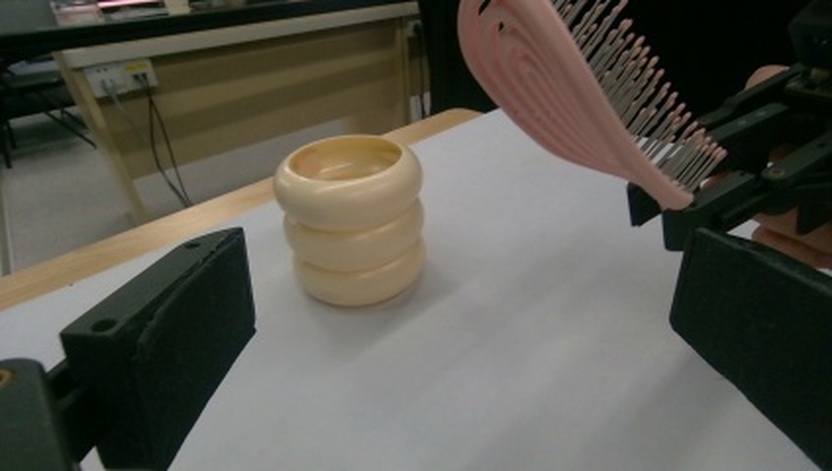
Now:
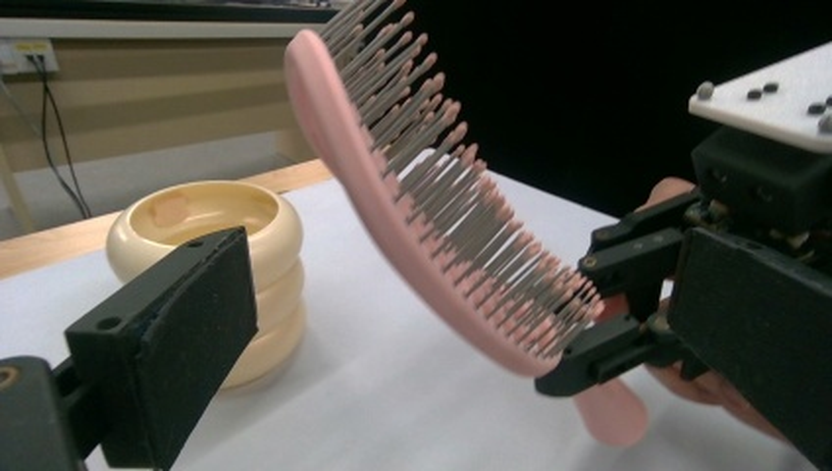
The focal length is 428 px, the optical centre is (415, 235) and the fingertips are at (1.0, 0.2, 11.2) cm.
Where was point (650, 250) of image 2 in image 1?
[754, 123]
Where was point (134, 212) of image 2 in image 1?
[289, 164]
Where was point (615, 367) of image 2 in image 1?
[736, 215]
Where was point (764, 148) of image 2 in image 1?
out of view
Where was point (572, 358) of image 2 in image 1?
[696, 210]
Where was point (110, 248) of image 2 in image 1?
[278, 194]
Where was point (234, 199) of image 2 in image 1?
[359, 151]
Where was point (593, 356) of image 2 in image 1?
[715, 207]
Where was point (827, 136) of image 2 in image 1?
out of view
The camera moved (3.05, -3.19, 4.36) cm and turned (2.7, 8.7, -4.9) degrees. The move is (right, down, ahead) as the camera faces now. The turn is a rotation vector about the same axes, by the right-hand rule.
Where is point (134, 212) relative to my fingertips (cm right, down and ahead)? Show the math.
Same point in image 1: (289, 164)
Lens distortion: small
With the camera's turn undone = (289, 164) rotated by (-2.7, -8.7, 4.9) degrees = (222, 167)
Shift in x = 222 - 134 = 88 px
Pixels from centre = 222 - 415 = -193 px
Depth = (focal length · move right - pixels from centre · move ahead) / shift = (428 · 3.05 - (-193) · 4.36) / 88 = (1305.4 - (-841.48)) / 88 = 2146.88 / 88 = 24.4 cm
Right of the camera ≈ -16.2 cm
Down from the camera ≈ -1.3 cm
From the fingertips = (right, down, depth) - fingertips = (-16.2, -1.3, 24.4) - (1.0, 0.2, 11.2) = (-17.2, -1.5, 13.2) cm
Between the fingers? no
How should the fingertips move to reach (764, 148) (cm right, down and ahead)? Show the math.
Same point in image 1: out of view, so can't triangulate
Estimated depth ≈ 15.7 cm
Right of the camera ≈ 13.0 cm
Down from the camera ≈ -3.3 cm
From the fingertips = (right, down, depth) - fingertips = (13.0, -3.3, 15.7) - (1.0, 0.2, 11.2) = (12.0, -3.5, 4.5) cm
Between the fingers? no
